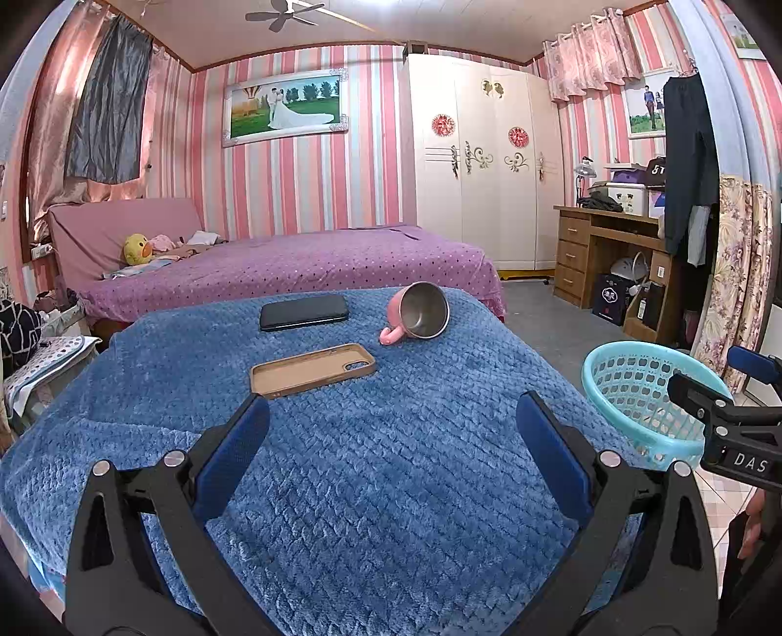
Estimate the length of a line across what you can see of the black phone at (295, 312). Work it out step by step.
Actual size ≈ 15.4 cm
Edge pixels: (259, 318), (347, 305)
Size in pixels = sqrt((347 - 259)^2 + (318 - 305)^2) = 89 px
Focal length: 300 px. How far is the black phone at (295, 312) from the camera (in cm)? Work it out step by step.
Distance = focal length * actual size / size in pixels = 300 * 15.4 / 89 = 51.9 cm
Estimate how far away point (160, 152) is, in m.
1.888
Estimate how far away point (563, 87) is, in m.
1.986
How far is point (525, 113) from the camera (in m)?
2.251
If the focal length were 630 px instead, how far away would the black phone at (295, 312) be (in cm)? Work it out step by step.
Distance = focal length * actual size / size in pixels = 630 * 15.4 / 89 = 109.0 cm
